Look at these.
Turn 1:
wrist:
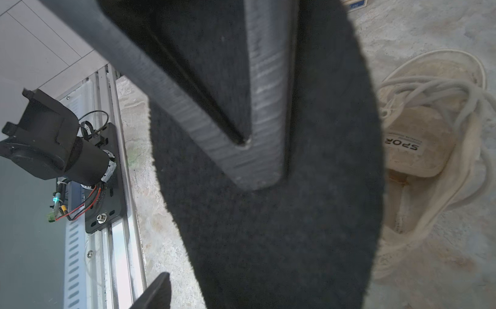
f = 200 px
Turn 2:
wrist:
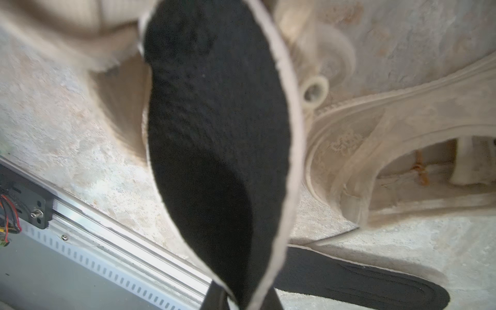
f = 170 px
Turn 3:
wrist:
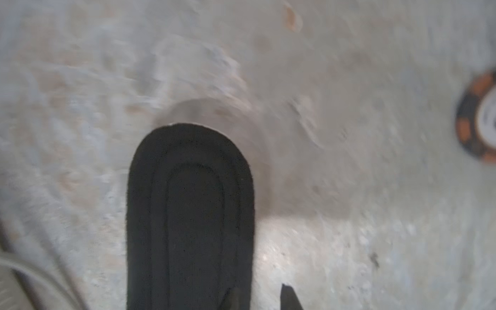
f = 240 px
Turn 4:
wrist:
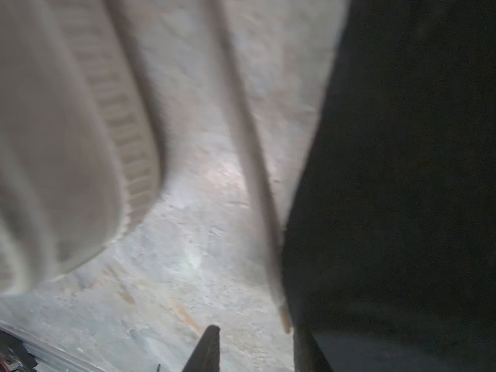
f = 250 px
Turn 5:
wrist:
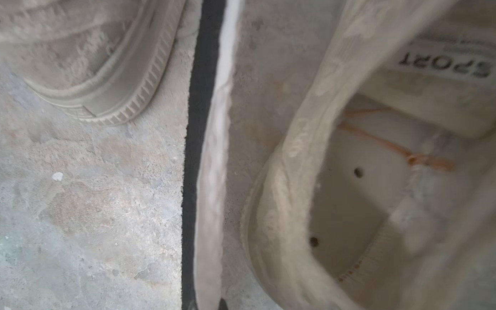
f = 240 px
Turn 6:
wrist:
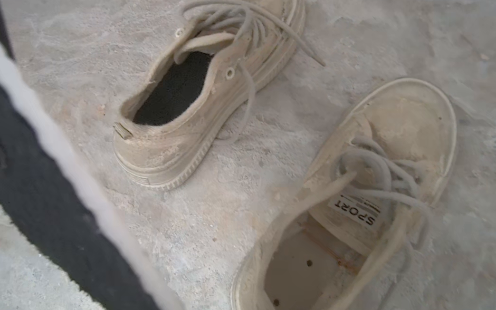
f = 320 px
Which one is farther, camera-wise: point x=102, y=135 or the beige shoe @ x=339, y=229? Point x=102, y=135
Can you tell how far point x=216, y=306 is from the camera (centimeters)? 27.9 cm
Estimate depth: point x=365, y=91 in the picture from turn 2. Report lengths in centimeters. 14.9 cm
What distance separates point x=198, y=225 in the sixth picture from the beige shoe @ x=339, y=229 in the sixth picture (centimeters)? 12.6 cm
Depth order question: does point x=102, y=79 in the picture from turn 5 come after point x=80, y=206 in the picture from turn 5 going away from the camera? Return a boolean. False
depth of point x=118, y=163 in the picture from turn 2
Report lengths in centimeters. 21.8 cm
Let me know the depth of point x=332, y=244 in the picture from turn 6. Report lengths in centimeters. 26.5 cm
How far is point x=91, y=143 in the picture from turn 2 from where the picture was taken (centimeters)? 21.4 cm
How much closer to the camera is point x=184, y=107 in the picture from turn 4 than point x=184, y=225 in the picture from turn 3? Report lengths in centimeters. 4.5 cm
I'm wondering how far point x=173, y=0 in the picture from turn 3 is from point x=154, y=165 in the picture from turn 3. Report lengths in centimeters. 7.3 cm
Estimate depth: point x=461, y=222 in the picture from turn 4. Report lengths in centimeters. 6.4 cm
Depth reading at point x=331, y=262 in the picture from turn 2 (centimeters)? 21.5 cm
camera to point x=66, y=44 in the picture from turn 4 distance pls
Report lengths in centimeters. 6.3 cm
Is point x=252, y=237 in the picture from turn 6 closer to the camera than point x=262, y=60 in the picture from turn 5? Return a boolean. False
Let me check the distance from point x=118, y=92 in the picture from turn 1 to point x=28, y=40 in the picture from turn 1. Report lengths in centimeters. 22.4 cm
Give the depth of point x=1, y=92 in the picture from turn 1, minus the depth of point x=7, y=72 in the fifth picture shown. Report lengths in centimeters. 31.7 cm
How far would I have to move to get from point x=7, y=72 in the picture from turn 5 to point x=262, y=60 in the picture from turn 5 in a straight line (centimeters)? 20.6 cm
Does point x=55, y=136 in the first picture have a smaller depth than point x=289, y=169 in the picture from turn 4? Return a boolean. False
